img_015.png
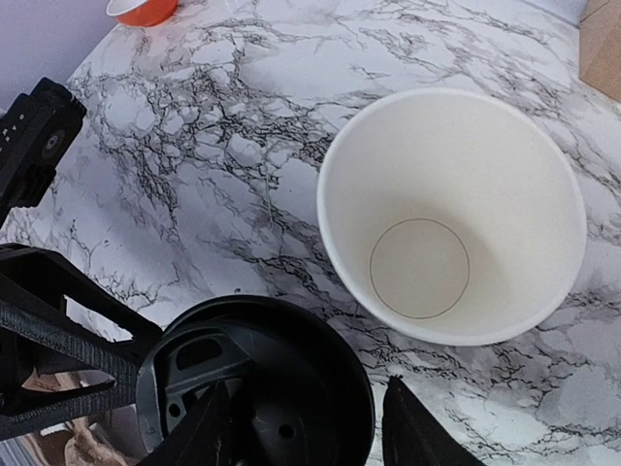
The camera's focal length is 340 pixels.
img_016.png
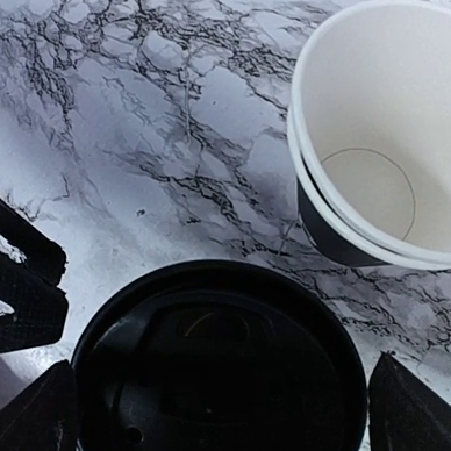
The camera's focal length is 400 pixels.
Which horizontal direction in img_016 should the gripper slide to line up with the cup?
right
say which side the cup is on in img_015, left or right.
right
